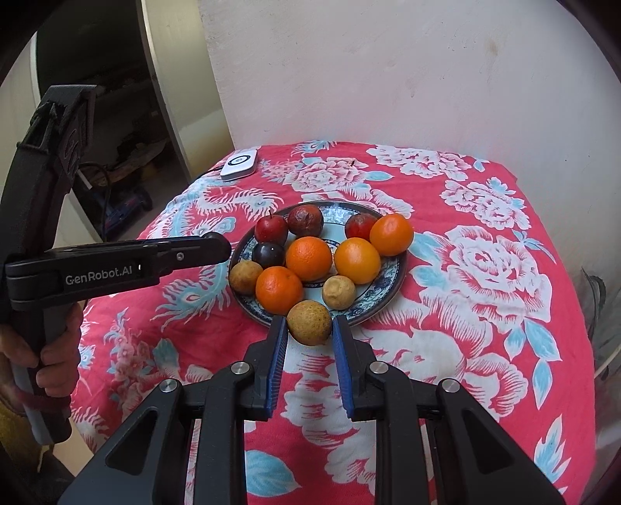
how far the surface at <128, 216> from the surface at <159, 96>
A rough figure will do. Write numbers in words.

ninety-one centimetres

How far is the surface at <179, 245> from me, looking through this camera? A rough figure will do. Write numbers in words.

thirteen centimetres

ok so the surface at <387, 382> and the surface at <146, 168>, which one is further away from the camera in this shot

the surface at <146, 168>

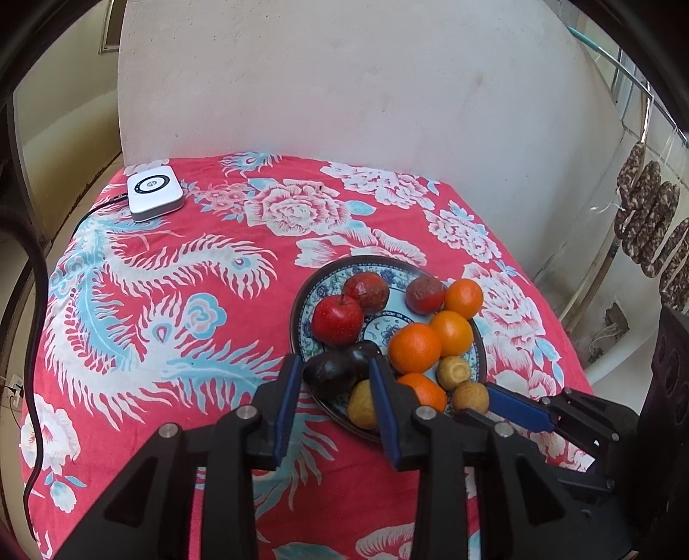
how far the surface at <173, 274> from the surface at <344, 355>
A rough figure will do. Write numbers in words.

fourteen centimetres

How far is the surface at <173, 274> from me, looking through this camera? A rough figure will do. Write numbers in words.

seventeen centimetres

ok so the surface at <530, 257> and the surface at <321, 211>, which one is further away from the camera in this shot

the surface at <530, 257>

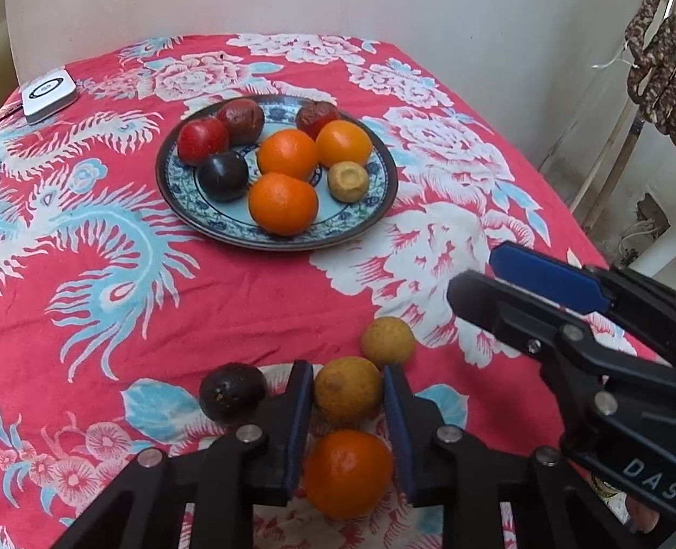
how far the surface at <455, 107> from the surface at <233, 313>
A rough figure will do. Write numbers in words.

thirty-five centimetres

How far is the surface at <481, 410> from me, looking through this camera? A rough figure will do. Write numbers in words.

fourteen centimetres

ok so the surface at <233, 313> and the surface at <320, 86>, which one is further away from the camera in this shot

the surface at <320, 86>

